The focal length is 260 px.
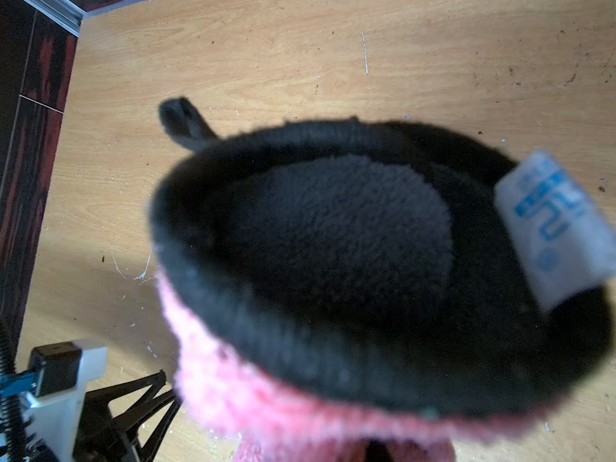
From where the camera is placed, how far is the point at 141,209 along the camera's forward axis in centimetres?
43.4

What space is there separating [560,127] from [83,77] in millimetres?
786

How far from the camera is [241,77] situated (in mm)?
376

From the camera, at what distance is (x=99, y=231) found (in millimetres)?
472

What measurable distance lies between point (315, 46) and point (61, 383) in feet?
1.353

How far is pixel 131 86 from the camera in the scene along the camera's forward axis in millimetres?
479

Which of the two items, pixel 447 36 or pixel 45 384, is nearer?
pixel 45 384

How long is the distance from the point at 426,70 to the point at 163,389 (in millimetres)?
500

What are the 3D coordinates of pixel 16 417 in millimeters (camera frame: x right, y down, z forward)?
(-222, 133, 208)

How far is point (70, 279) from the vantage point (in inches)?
19.43

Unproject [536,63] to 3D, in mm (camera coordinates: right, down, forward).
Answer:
(213, -146, 231)

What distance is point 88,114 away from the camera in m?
0.523

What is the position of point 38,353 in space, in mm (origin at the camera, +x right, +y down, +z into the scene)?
(-217, 92, 217)

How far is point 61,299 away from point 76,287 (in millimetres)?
48

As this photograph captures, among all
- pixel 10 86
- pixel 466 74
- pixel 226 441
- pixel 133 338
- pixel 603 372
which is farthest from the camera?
pixel 10 86

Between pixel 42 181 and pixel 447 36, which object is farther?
pixel 42 181

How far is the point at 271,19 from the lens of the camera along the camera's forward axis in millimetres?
366

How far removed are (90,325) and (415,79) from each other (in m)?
0.602

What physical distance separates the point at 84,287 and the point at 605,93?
72.8cm

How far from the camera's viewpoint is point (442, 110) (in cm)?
26.1

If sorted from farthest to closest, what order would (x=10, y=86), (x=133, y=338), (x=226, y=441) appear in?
(x=10, y=86)
(x=133, y=338)
(x=226, y=441)

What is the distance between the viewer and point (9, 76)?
544mm

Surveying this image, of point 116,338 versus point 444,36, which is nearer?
point 444,36
